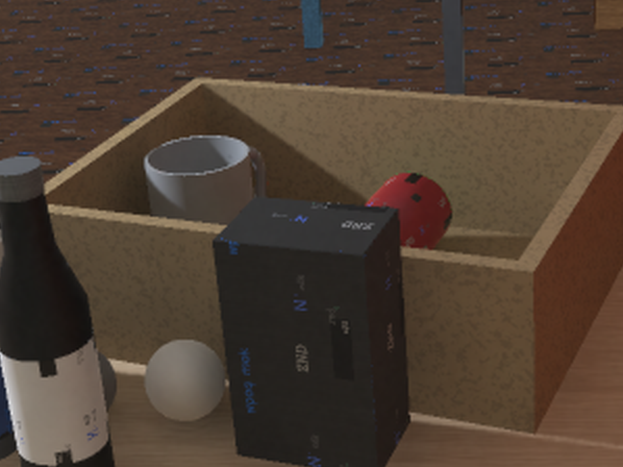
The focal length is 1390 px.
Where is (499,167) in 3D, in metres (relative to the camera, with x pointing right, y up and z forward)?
(0.157, 0.055, 1.181)

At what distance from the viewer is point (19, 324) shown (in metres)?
0.821

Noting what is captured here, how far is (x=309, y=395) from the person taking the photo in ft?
2.906

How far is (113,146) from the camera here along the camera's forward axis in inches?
44.77

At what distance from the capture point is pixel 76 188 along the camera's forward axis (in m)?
1.092

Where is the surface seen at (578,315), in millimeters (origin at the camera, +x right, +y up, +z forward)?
(190, -59, 1009)

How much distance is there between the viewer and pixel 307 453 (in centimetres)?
90.7

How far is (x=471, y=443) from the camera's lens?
3.037 ft

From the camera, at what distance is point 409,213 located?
111.2cm

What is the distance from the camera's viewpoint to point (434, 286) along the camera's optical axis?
2.996ft

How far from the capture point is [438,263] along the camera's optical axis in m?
0.905
